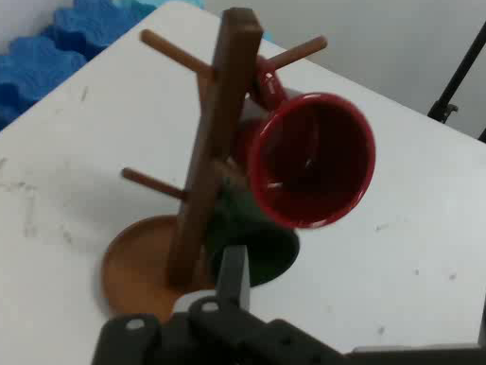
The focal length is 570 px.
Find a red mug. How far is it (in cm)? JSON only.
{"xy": [307, 158], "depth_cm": 46.7}
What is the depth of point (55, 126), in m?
0.667
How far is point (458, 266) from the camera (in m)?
0.694
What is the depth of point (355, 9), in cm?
117.0
